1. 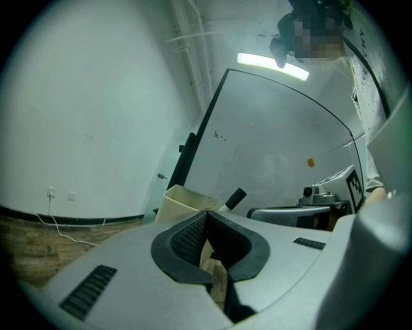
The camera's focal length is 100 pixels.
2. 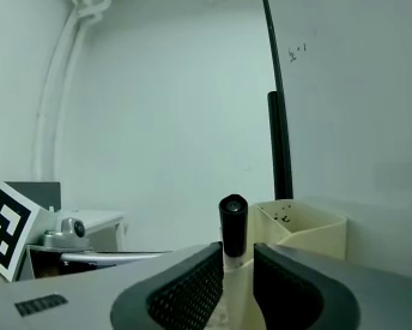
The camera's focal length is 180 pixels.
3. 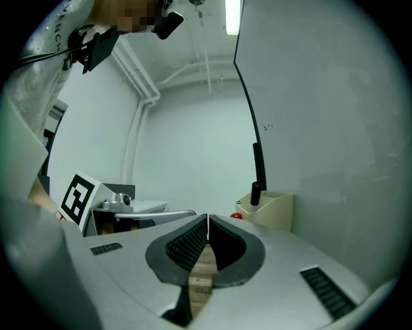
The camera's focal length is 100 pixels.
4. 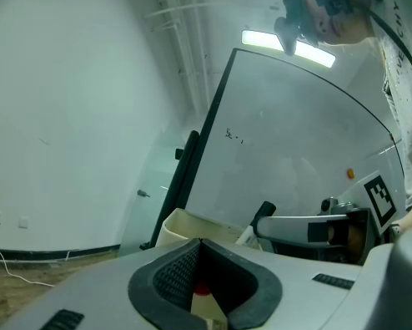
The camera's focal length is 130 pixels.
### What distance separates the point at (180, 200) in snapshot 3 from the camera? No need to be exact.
1.6 m

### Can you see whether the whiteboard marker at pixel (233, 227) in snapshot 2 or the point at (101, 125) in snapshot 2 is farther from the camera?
The point at (101, 125) in snapshot 2

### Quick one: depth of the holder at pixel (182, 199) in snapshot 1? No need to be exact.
0.2 m

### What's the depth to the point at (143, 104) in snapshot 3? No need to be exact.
1.9 m

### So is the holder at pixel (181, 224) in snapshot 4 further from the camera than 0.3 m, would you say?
No

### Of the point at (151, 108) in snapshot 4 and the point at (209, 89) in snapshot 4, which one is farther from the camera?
The point at (209, 89) in snapshot 4

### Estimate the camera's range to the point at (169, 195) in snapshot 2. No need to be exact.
1.7 m

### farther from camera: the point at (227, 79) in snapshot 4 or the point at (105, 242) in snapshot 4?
The point at (105, 242) in snapshot 4

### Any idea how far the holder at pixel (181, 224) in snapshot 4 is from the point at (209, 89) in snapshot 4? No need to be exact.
3.0 m

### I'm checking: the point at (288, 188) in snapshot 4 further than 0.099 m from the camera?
Yes

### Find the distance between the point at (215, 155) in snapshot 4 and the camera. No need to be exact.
0.3 m

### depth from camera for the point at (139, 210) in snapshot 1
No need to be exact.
1.8 m

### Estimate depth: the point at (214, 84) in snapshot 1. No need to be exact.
2.2 m

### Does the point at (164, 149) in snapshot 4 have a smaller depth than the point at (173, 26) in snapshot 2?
No

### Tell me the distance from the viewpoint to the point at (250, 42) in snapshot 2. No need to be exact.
1.6 m

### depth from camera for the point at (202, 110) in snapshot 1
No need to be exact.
2.6 m

